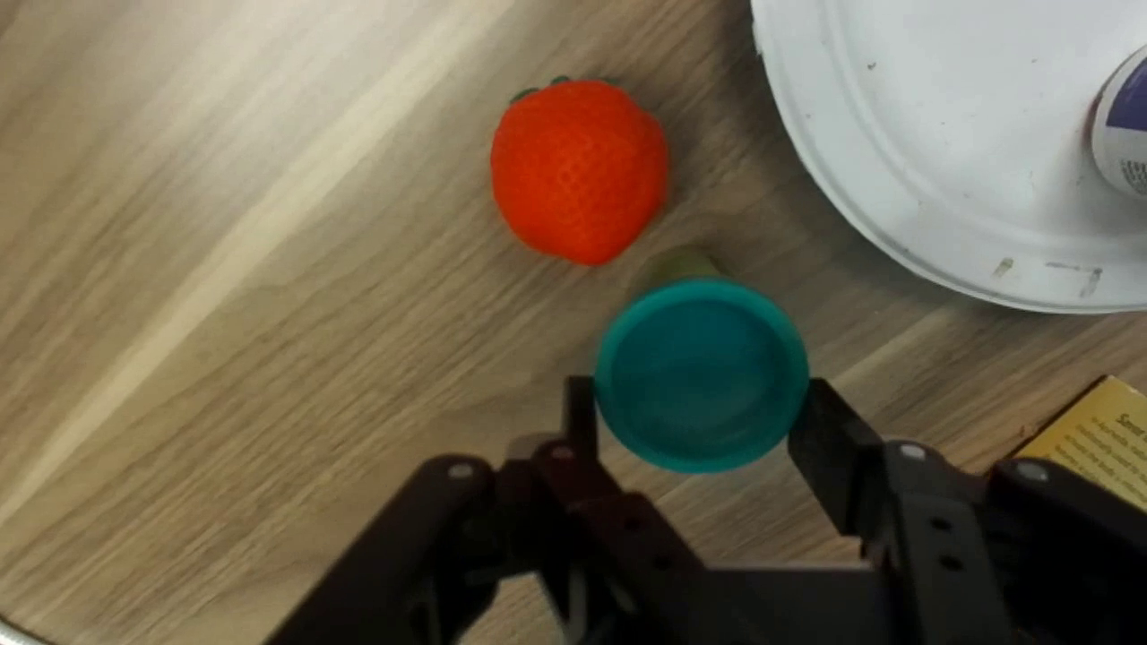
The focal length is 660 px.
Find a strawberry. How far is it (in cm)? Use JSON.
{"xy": [579, 171], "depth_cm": 15.0}
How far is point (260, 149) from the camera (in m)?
0.19
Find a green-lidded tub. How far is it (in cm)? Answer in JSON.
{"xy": [702, 376], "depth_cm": 16.9}
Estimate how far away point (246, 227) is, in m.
0.20
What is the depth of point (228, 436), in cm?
22.9
